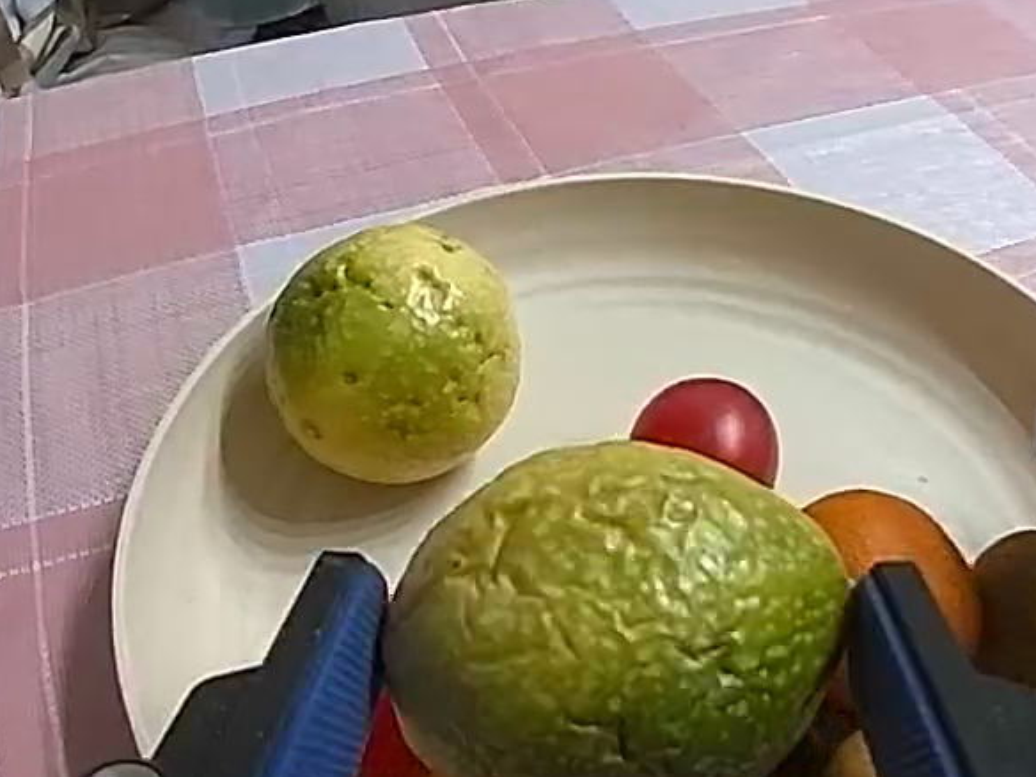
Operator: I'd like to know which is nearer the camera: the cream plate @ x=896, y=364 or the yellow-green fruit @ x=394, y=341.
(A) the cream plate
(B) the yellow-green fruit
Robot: B
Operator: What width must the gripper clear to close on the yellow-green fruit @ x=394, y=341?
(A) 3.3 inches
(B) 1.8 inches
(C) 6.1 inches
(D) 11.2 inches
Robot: B
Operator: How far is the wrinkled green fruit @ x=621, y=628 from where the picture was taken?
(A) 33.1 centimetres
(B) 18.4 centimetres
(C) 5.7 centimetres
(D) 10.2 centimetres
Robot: D
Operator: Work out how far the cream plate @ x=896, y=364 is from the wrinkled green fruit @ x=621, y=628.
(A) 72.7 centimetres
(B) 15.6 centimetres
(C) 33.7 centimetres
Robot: B
